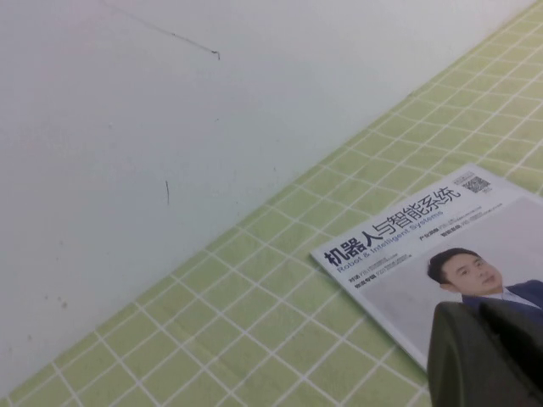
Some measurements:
Give me the depth of point (277, 170). Answer in cm. Tell me briefly.

65.0 cm or so.

Depth reading at point (372, 252), in cm? Tell me briefly.

I'd say 52.3 cm.

Which is farther from the spot the photo was taken from, point (519, 381) or point (313, 365)? Tell me briefly.

Point (313, 365) is further.

